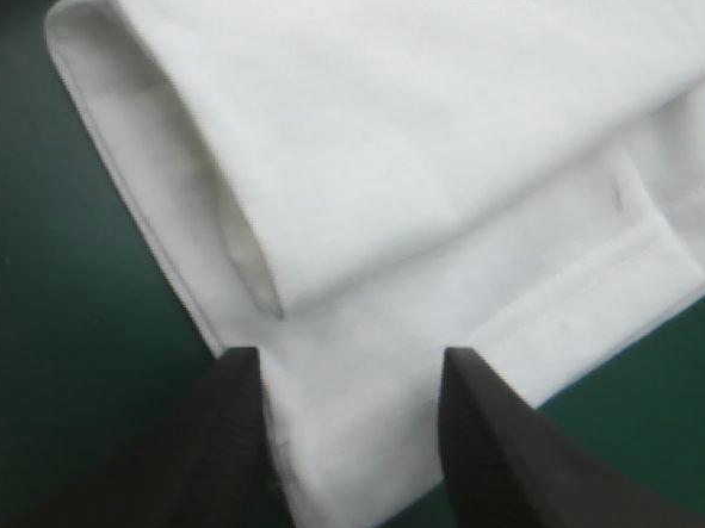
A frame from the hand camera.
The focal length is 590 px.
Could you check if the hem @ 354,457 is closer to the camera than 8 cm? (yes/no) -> no
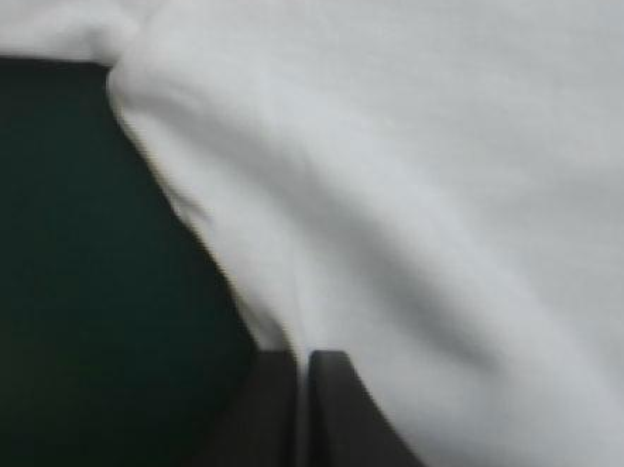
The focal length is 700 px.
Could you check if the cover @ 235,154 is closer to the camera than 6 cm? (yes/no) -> no
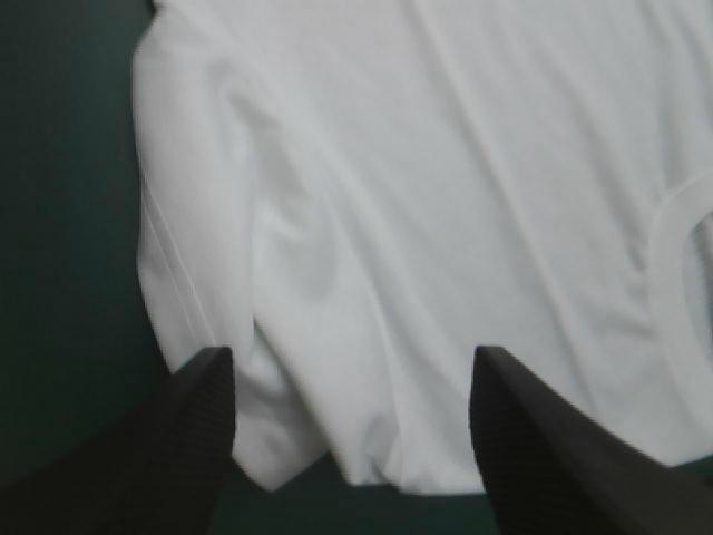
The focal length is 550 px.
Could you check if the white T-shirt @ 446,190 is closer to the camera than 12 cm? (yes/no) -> no
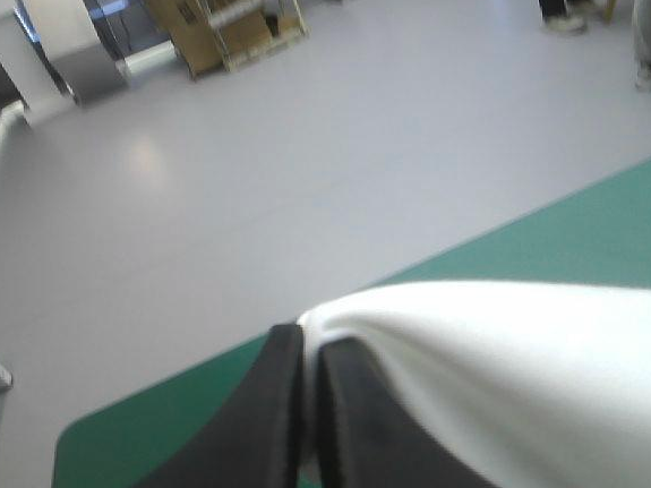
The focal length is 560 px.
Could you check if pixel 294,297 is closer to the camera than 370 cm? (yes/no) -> yes
